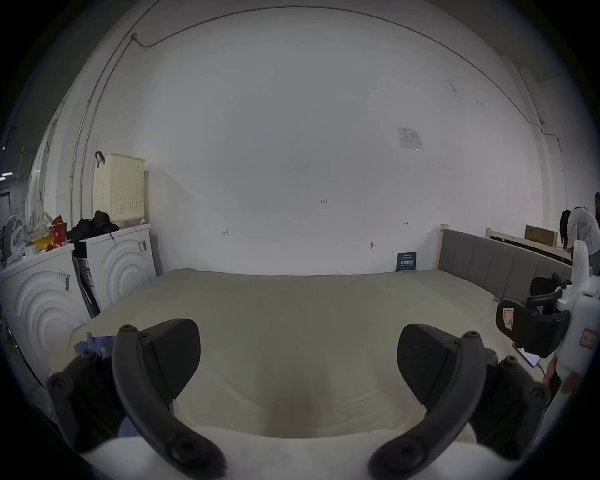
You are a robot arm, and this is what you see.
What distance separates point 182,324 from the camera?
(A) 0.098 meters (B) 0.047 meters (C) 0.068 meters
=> (C) 0.068 meters
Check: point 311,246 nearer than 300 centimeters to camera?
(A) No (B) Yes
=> (B) Yes
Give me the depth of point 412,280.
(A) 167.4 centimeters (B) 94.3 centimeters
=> (B) 94.3 centimeters
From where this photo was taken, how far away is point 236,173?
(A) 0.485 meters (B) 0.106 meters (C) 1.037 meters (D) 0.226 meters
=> (C) 1.037 meters
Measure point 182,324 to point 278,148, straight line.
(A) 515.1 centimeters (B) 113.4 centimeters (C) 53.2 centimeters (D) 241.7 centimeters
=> (B) 113.4 centimeters
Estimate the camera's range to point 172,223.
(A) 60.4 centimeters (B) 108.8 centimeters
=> (B) 108.8 centimeters
